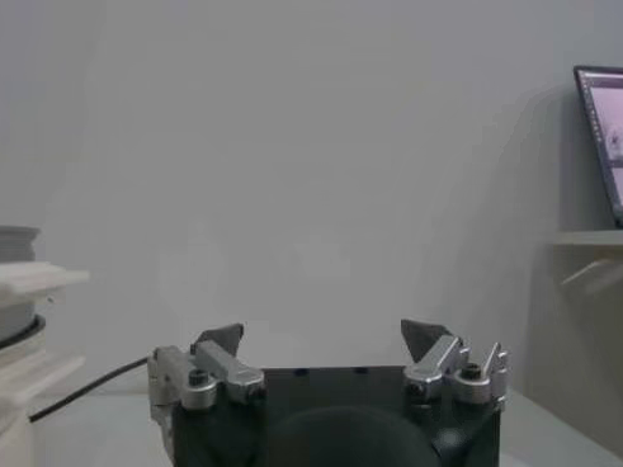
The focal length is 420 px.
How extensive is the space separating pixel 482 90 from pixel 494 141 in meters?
0.077

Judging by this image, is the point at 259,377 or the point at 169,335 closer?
the point at 259,377

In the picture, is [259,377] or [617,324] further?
[617,324]

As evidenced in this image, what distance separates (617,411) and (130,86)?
85.4 cm

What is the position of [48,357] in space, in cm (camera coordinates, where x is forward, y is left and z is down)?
(27.8, 17.7, 8.3)

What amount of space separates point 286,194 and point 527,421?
1.335 feet

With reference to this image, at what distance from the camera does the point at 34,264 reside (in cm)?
25.9

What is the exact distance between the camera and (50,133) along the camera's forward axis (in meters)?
0.556

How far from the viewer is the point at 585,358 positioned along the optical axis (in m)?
0.623

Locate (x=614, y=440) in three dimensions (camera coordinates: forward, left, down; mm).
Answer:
(622, -461, 315)

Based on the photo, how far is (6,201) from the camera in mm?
551

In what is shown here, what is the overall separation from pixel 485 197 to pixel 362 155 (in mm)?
194

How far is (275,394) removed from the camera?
15.2 centimetres

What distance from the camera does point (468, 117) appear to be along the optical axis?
0.614m

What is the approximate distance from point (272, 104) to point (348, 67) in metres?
0.121

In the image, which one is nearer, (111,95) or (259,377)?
(259,377)

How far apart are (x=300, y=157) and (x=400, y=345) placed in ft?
0.995

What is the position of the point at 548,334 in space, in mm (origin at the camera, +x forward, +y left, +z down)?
(620, -357, 152)

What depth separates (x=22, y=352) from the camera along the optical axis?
0.264 meters

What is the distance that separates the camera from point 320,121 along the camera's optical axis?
59.2cm

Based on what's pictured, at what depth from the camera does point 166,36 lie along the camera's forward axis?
1.874ft
